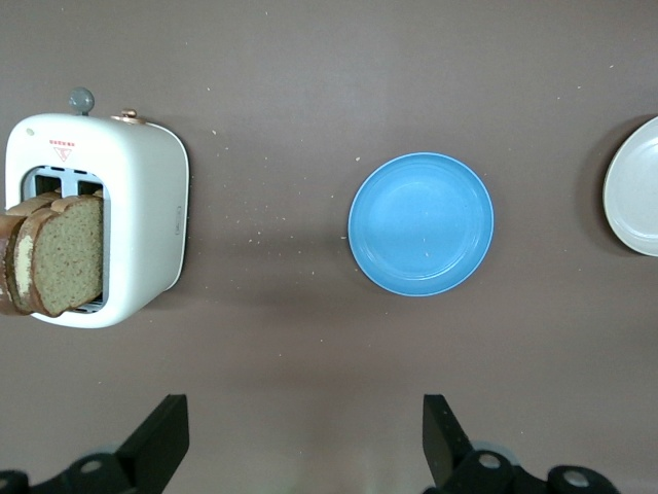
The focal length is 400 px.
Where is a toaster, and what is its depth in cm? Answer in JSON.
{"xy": [124, 154], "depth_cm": 38.9}
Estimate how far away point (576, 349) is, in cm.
61.4
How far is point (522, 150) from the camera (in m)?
0.543
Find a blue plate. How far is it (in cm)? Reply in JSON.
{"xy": [422, 213], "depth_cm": 55.6}
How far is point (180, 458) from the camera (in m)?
0.143
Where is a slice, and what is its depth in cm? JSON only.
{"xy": [58, 254], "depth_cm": 36.2}
